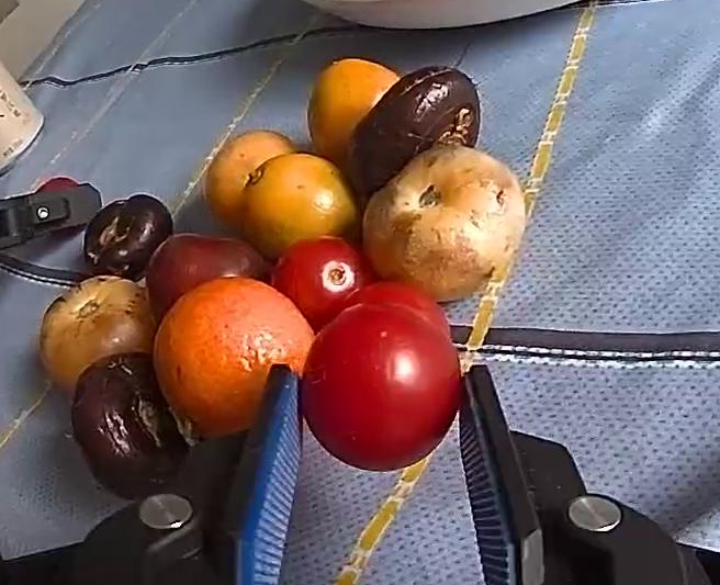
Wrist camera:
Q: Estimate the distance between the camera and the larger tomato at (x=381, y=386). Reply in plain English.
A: Roughly 118 millimeters.
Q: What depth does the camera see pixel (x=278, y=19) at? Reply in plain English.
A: 371 millimeters from the camera.
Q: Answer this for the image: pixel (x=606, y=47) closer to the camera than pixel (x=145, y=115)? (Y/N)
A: Y
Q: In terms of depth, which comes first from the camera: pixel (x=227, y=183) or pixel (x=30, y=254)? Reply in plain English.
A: Pixel (x=227, y=183) is closer to the camera.
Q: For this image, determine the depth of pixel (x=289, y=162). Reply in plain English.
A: 206 millimeters or so.
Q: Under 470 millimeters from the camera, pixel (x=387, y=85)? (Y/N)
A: Y
